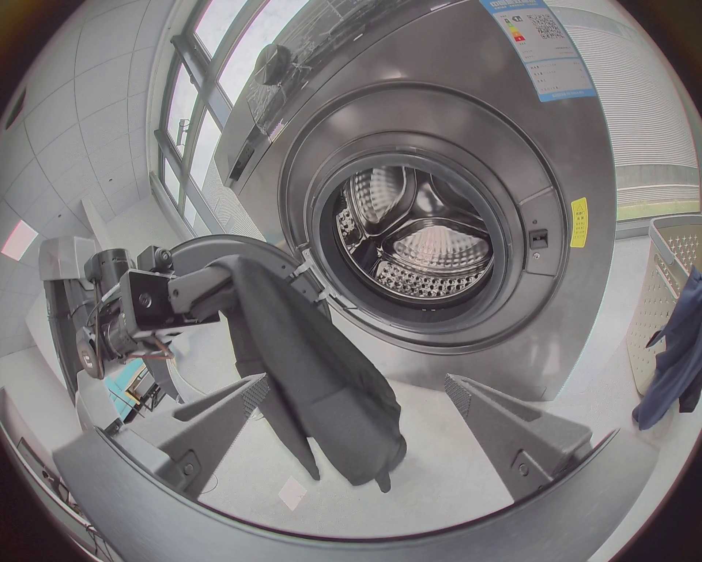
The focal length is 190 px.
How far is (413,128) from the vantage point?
0.159m

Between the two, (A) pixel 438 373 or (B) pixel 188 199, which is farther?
(B) pixel 188 199

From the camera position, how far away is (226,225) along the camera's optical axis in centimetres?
211.8

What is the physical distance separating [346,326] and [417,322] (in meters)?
0.207

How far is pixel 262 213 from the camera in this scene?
370 millimetres

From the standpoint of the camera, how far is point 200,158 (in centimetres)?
151.7

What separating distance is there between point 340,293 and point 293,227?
0.571 ft

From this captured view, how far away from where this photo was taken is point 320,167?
0.244 meters

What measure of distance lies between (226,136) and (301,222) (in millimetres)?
238

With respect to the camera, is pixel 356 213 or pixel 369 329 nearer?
pixel 369 329

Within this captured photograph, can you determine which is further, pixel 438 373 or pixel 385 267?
pixel 385 267

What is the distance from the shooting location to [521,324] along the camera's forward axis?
22.4 cm

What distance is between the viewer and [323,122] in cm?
19.3

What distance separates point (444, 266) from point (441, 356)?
0.275 m

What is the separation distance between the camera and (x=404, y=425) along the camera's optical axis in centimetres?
46.4

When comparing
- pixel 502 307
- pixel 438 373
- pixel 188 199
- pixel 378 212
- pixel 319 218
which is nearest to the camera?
pixel 502 307

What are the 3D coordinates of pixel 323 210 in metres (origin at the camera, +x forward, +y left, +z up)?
(0.297, 0.045, 0.115)

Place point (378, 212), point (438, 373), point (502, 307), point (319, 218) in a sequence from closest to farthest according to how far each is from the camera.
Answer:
point (502, 307) < point (319, 218) < point (438, 373) < point (378, 212)

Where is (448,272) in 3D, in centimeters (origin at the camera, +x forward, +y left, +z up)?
(53.0, -29.1, 2.4)

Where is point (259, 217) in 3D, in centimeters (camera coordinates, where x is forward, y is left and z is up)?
(38.6, 20.5, 14.0)

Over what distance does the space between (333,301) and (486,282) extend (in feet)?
1.083

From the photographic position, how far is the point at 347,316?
1.546 ft

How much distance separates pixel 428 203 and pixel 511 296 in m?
0.337
